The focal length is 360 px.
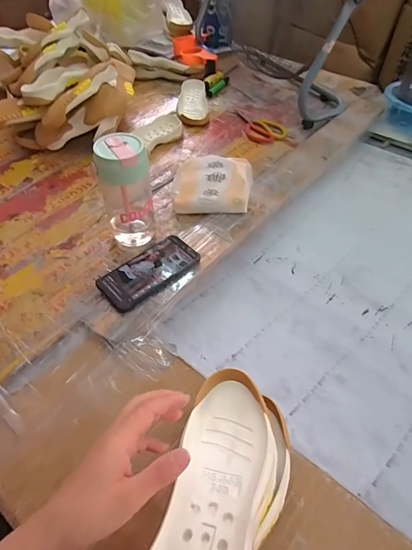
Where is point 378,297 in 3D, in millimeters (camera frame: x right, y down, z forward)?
(310, 40, 646)

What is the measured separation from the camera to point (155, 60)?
1.12 m

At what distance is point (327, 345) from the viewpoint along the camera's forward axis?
579mm

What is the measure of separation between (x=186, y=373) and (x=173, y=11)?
139.9cm

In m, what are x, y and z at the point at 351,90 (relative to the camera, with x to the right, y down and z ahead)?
(0.447, -0.565, 1.104)

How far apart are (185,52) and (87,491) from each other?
1290 mm

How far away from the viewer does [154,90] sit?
109.6cm

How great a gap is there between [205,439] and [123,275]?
0.992ft

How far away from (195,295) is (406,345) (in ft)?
1.17

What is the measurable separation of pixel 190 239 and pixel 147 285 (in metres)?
0.13

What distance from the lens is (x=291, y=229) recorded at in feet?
2.48

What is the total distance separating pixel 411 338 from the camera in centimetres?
58.9

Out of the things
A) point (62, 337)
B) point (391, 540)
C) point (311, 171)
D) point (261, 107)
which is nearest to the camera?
point (391, 540)

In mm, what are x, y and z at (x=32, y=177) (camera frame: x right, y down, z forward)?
(-386, -217, 800)

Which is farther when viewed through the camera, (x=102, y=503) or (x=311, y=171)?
(x=311, y=171)

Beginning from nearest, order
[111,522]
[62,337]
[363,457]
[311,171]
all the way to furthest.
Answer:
[111,522] < [363,457] < [62,337] < [311,171]

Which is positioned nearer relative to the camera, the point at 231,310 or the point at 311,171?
the point at 231,310

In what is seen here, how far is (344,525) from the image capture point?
395 mm

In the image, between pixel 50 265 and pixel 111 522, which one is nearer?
pixel 111 522

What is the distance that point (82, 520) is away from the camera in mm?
247

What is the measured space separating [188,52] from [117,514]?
4.264 feet

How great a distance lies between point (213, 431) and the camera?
387 mm

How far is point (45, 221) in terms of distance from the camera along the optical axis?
2.312 feet
